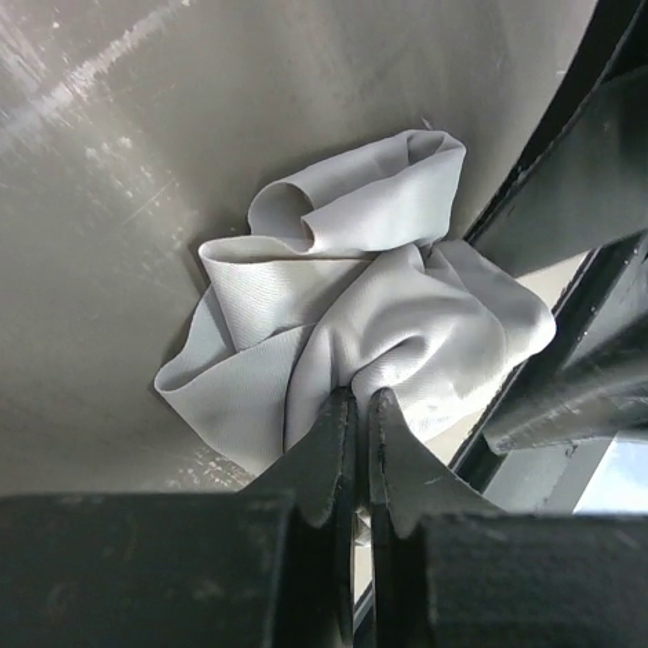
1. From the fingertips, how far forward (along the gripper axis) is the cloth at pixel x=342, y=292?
0.011 m.
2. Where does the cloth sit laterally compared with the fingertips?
Left: 0.005 m.
